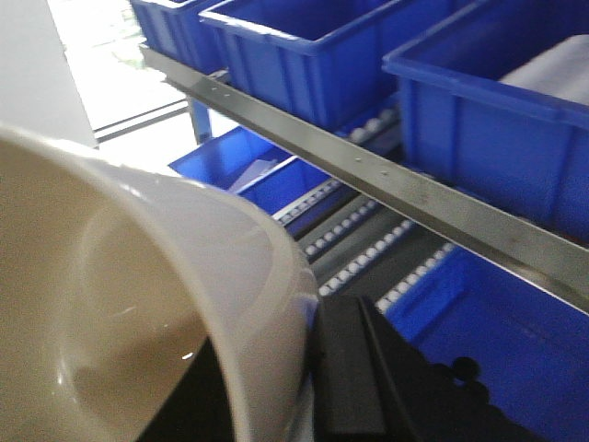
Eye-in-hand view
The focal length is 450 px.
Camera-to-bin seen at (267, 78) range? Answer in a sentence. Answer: That's 86.5 centimetres.
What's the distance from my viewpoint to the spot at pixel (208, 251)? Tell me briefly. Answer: Somewhere near 8.6 centimetres.
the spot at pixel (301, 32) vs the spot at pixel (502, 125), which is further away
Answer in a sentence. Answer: My answer is the spot at pixel (301, 32).
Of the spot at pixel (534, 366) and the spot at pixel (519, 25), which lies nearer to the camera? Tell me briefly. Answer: Should be the spot at pixel (519, 25).
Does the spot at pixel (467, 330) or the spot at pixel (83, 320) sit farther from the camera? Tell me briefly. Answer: the spot at pixel (467, 330)
